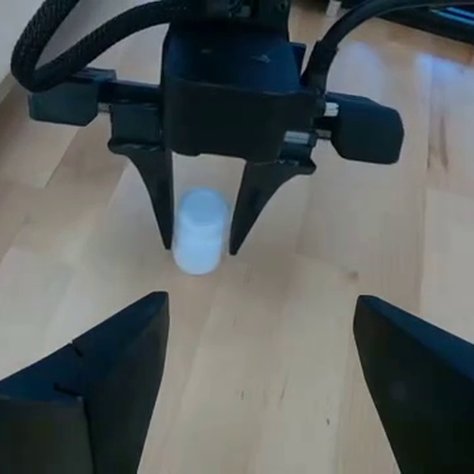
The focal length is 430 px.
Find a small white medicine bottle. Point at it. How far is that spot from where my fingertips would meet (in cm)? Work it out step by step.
Where the fingertips would meet: at (264, 315), depth: about 11.0 cm
Small white medicine bottle: at (199, 233), depth: about 24.8 cm
Ahead = object depth - fingertip depth = 24.8 - 11.0 = 13.8 cm
Right of the fingertips: about -2.5 cm
Down from the fingertips: about -2.3 cm
Straight-line distance = sqrt(ahead^2 + right^2 + down^2) = sqrt(13.8^2 + (-2.5)^2 + (-2.3)^2) = 14.2 cm
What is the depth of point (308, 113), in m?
0.158
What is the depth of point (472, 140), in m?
0.382
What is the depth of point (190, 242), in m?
0.258
